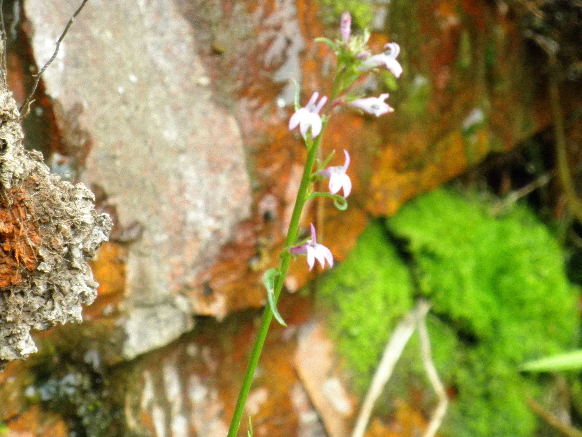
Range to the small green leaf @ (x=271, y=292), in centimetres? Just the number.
20.1
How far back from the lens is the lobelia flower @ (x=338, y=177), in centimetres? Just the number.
20.8
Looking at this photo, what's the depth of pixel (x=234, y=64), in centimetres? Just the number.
29.5
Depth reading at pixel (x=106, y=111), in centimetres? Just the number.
26.9
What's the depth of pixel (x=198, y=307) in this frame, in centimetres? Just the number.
28.8
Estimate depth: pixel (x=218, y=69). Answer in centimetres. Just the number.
29.4
